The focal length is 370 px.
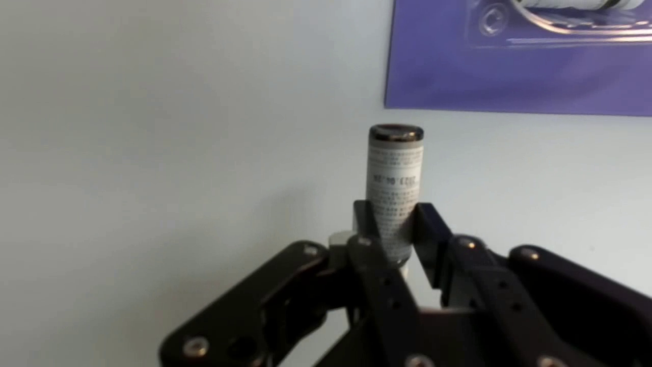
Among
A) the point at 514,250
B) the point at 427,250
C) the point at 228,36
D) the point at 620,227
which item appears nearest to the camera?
the point at 514,250

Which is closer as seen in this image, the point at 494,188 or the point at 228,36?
the point at 228,36

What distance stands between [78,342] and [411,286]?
0.307 meters

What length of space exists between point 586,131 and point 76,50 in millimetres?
355

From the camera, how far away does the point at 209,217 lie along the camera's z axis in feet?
0.965

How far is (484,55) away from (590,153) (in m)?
0.116

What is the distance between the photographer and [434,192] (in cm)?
29.1

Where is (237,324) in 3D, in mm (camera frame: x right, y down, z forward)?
(-21, 33, 88)

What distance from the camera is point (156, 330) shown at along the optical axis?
0.341m

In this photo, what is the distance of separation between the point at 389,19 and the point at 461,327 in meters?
0.204

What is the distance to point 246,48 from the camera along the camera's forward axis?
24.3cm

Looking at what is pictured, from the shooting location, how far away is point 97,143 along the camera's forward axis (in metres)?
0.267

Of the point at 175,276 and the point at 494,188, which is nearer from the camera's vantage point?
the point at 494,188

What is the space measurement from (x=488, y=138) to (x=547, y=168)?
5.5cm

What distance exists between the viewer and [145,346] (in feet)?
1.141

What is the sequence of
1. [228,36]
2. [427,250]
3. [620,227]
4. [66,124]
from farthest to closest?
1. [620,227]
2. [66,124]
3. [228,36]
4. [427,250]

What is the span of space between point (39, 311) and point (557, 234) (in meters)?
0.447

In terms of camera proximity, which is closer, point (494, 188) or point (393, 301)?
point (393, 301)

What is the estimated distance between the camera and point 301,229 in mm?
301

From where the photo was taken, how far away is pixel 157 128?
0.864 ft

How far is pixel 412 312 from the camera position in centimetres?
8.7

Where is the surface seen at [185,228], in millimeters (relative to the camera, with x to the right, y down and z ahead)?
(-114, 35, 298)

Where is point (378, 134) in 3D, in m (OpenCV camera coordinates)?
(0.021, -0.021, 0.159)
